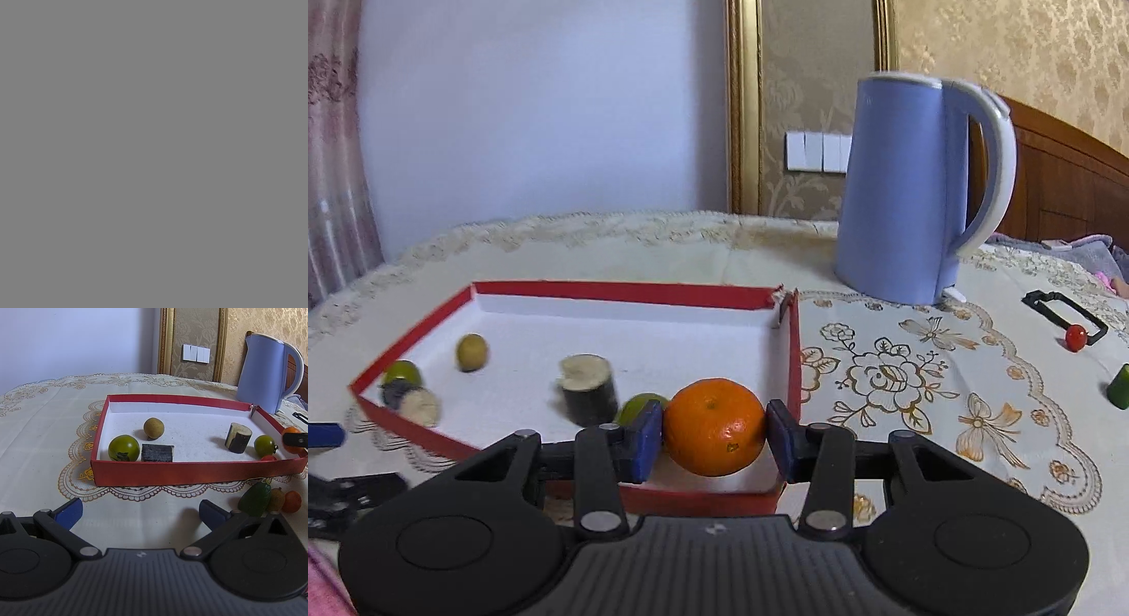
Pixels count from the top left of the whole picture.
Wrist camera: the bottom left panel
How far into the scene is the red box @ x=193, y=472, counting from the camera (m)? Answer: That's 0.165 m.
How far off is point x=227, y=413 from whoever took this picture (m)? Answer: It's roughly 0.332 m from the lens.
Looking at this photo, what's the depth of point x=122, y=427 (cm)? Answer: I'd estimate 26.0 cm.
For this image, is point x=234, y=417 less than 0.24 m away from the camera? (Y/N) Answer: N.
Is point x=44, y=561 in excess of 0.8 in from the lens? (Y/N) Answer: Y.
